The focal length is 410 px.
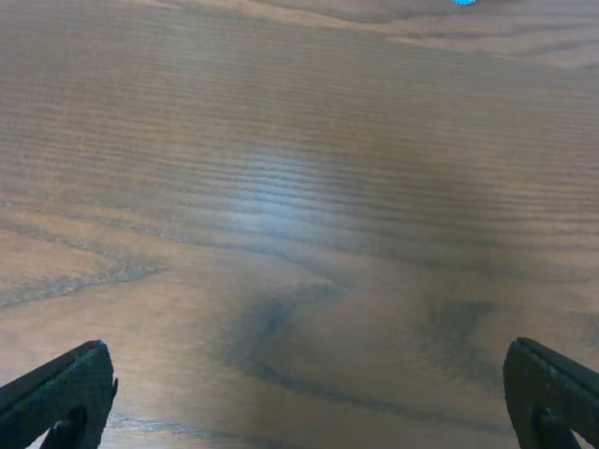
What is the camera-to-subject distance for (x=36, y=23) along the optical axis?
9.61 inches

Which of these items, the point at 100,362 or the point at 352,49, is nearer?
the point at 100,362

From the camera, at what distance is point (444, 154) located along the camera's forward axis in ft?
0.772

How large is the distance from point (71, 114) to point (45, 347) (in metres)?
0.123

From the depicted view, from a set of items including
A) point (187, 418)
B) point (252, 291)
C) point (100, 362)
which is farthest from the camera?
point (252, 291)

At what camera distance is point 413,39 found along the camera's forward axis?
278 mm

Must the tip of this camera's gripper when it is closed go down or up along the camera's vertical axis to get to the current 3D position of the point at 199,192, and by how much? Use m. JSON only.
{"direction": "up", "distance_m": 0.050}

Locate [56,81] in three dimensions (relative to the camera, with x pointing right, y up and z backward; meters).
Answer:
(-0.136, 0.080, -0.226)

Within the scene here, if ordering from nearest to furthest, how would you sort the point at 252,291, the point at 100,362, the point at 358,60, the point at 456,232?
1. the point at 100,362
2. the point at 252,291
3. the point at 456,232
4. the point at 358,60

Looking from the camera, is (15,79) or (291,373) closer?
(291,373)

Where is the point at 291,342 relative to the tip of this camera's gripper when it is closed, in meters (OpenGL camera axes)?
(-0.004, -0.017, -0.083)

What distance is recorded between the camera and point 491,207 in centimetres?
22.2

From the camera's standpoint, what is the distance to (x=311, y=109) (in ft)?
0.783

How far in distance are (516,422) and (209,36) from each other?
255mm

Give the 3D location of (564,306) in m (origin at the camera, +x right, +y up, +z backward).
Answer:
(0.133, -0.041, -0.200)

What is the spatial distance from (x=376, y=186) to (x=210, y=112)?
4.00 inches

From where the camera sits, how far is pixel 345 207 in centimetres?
21.1

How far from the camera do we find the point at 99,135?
0.214 metres

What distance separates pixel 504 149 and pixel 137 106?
216 mm

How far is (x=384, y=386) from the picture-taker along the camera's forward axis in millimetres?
174

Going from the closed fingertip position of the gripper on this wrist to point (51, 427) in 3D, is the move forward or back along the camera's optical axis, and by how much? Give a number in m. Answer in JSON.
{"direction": "back", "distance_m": 0.020}

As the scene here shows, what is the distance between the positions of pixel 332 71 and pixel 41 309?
20.4 cm

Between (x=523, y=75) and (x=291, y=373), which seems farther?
(x=523, y=75)

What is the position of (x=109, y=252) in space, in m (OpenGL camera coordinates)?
(-0.088, -0.013, -0.186)

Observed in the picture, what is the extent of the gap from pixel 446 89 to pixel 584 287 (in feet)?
0.464

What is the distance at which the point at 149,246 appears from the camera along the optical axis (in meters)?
0.190

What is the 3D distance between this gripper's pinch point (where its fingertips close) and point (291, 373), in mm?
82
